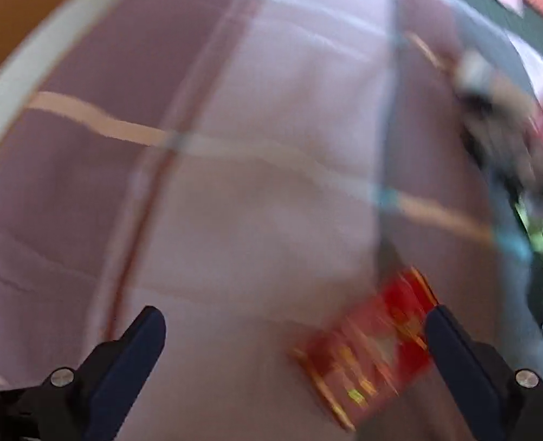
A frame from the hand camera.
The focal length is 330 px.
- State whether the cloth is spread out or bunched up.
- Spread out
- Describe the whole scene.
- A pale mauve cloth with darker bands and thin stripes fills most of the view. A shiny red item with yellowish markings lies on it near two dark gripper fingers. Some blurry objects sit along the right edge.
- Of pixel <477, 378> and pixel <191, 28>, which is a longer way from the camera?
- Pixel <191, 28>
- what's the real distance the pale mauve checked cover at <199, 141> to pixel <191, 28>
- 5 inches
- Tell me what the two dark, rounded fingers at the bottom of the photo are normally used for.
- They are normally used for gripping and picking up objects.
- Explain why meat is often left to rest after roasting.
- Resting helps the meat keep its juices when it is cut.
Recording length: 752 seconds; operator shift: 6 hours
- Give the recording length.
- 752 seconds
- What's the camera depth reading for the pale mauve checked cover at <199, 141>?
- 8 inches
